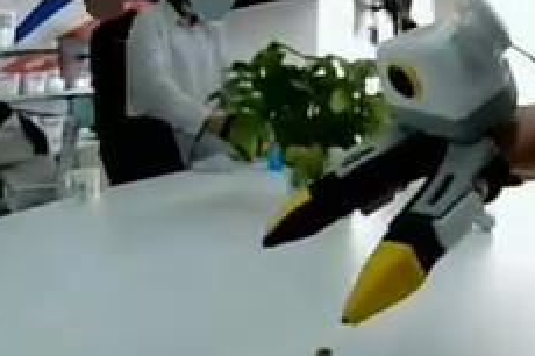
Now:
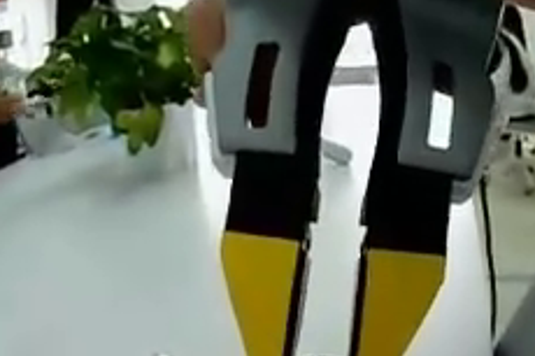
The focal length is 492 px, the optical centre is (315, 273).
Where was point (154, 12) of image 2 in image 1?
[329, 60]
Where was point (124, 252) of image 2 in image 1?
[279, 271]
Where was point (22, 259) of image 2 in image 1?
[180, 258]
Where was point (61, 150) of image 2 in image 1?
[225, 169]
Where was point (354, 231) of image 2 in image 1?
[489, 290]
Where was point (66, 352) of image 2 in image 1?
[221, 342]
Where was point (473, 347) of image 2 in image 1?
out of view
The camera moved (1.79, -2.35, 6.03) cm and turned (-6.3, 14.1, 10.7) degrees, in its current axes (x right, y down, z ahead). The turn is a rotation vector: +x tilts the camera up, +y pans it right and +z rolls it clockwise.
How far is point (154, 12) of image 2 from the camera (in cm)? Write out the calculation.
Match in image 1: (329, 60)
Lens distortion: too large to triangulate
Depth ≈ 70.1 cm
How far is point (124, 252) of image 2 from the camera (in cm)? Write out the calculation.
Match in image 1: (279, 271)
Lens distortion: too large to triangulate
Depth ≈ 55.2 cm
